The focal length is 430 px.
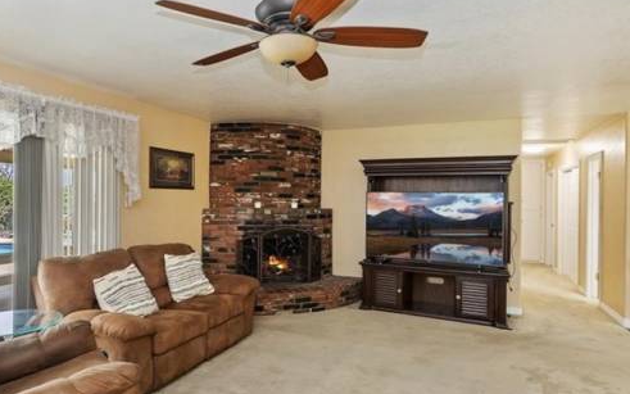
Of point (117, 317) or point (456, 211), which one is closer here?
point (117, 317)

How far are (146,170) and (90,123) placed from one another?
935 mm

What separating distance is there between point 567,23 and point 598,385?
262cm

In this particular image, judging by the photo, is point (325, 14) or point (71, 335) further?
point (71, 335)

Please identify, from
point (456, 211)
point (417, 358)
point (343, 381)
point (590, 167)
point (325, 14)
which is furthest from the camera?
point (590, 167)

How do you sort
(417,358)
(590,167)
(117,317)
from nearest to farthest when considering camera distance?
(117,317)
(417,358)
(590,167)

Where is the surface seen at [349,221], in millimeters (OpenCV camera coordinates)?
(446, 350, 6223)

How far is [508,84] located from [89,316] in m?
3.83

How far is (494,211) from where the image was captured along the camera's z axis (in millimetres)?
5283

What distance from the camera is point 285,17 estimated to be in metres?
1.95

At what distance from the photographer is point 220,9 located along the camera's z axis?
2277 mm

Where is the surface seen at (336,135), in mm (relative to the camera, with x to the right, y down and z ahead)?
(267, -871, 6288)

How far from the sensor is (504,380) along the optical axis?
3.50 m

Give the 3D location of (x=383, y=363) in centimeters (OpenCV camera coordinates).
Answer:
(54, 140, 370)

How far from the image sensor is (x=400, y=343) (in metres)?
4.28

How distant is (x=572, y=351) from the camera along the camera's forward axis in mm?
4315

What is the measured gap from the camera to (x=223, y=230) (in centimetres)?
542

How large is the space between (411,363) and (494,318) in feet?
5.79

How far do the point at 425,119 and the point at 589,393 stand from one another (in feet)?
10.8

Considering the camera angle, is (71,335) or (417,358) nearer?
(71,335)

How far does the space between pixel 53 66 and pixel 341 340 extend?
11.5ft

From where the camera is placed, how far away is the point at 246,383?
10.3 ft

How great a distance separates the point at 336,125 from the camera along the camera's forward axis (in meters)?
5.86
